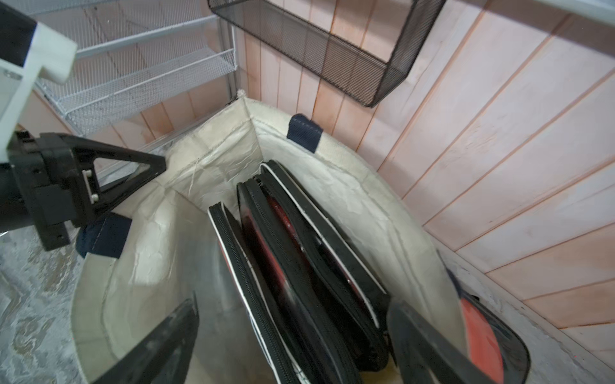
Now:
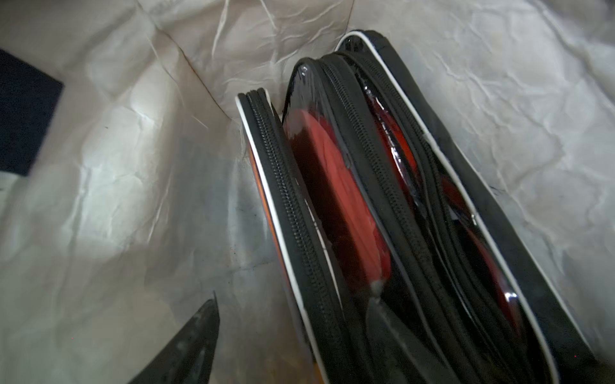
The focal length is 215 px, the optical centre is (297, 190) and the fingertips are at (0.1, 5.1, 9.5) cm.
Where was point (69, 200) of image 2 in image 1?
[131, 268]
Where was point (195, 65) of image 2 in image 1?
[183, 194]
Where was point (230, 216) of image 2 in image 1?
[214, 277]
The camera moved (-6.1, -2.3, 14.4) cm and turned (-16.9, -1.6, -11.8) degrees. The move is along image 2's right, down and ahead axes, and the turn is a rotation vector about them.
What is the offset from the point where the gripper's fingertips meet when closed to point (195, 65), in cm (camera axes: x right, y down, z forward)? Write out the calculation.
Same point in image 1: (183, 194)
Lens distortion: small, but non-square pixels can throw off triangulation
Estimated depth ≈ 12.3 cm
Right of the camera ≈ -5.8 cm
Down from the camera ≈ -6.6 cm
From the fingertips = (right, down, depth) − fingertips = (-5.8, -6.6, 12.3) − (0.1, 5.1, 9.5) = (-5.9, -11.7, 2.8) cm
Would the fingertips close on that exact spot? no
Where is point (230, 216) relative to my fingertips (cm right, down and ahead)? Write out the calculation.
Same point in image 1: (214, 277)
Lens distortion: small, but non-square pixels can throw off triangulation
Estimated depth ≈ 22.1 cm
Right of the camera ≈ -6.8 cm
Down from the camera ≈ 2.5 cm
From the fingertips = (right, down, depth) − fingertips = (-6.8, 2.5, 22.1) − (0.1, 5.1, 9.5) = (-6.9, -2.6, 12.6) cm
Would the fingertips close on that exact spot? no
